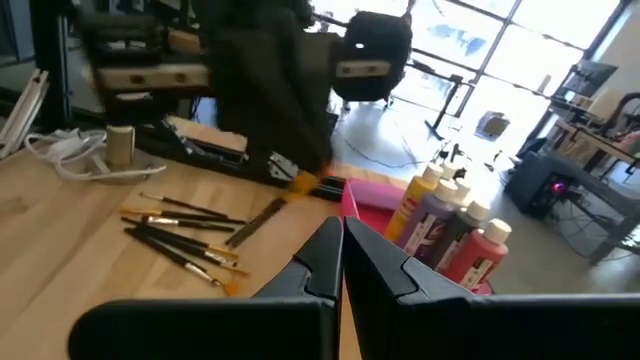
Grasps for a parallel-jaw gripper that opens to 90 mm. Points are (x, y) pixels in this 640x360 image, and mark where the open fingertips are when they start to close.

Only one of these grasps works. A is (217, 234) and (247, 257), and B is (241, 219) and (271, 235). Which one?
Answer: B

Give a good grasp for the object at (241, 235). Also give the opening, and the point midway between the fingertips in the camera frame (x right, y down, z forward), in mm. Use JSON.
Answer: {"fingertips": [[244, 222], [267, 235]], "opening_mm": 43, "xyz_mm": [-98, 81, 512]}

